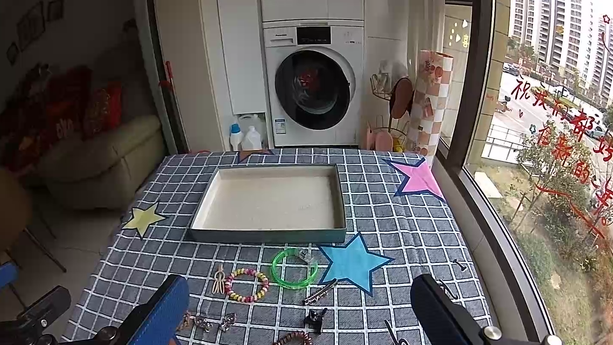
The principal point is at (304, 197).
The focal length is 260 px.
<question>so where's the small black clip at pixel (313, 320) relative to the camera? x, y, z please, in cm, axes x right, y down, z forward.</question>
<answer>(2.2, 16.7, 34.5)</answer>
